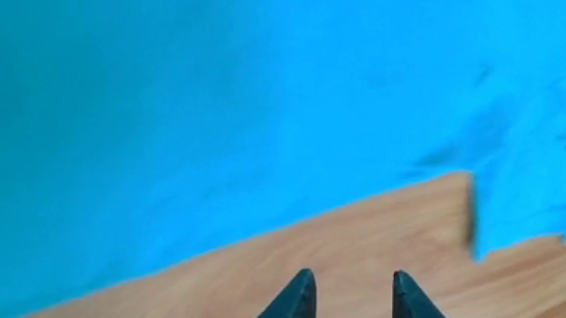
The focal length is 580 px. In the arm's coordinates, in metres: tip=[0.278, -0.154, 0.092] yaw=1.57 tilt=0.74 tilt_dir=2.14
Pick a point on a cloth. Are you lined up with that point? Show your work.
Cloth: at (149, 57)
Going straight down, the gripper lands at: (210, 176)
Offset right in the picture ~ -0.016 m
Offset up in the picture ~ 0.045 m
Picture right, in the arm's axes = (cos(yaw), sin(yaw)) = (cos(1.57), sin(1.57)) = (0.001, 1.000)
Picture up, in the arm's axes = (-sin(yaw), cos(yaw)) = (-1.000, 0.001)
Move = offset right * picture right + offset up * picture up = -0.016 * (0.001, 1.000) + 0.045 * (-1.000, 0.001) = (-0.045, -0.016) m
Goal = tip + move = (0.278, -0.154) + (-0.045, -0.016) = (0.233, -0.170) m
Length of the move = sqrt((-0.045)**2 + (-0.016)**2) = 0.048 m
Lined up (within 0.02 m)? 0.048 >= 0.02, so no
